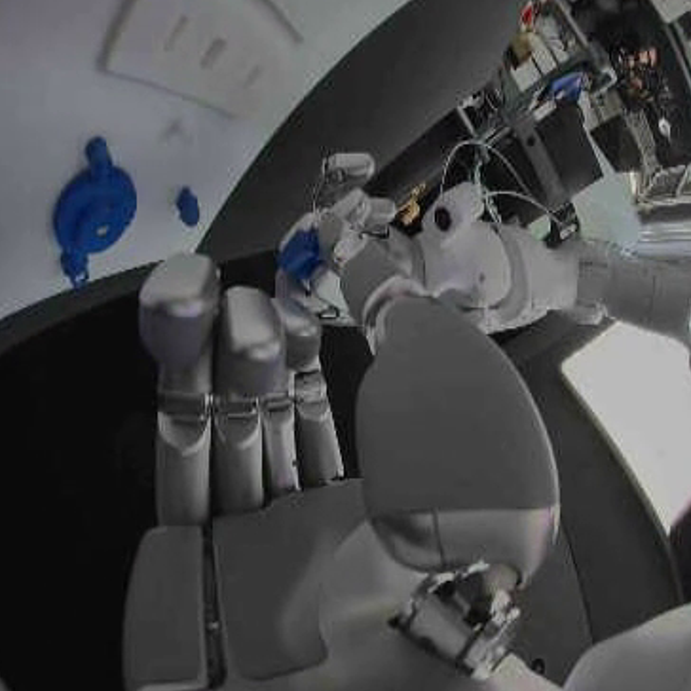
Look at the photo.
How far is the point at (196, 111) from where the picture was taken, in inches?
4.9in, roughly.
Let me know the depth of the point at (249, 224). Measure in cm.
Close to 35.5cm.
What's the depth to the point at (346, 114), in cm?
I'd say 26.8cm.
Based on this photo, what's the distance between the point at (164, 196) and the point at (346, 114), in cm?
That's roughly 22.6cm.
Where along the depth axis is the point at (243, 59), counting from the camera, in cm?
Roughly 11.1cm.
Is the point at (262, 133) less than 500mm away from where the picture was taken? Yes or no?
yes
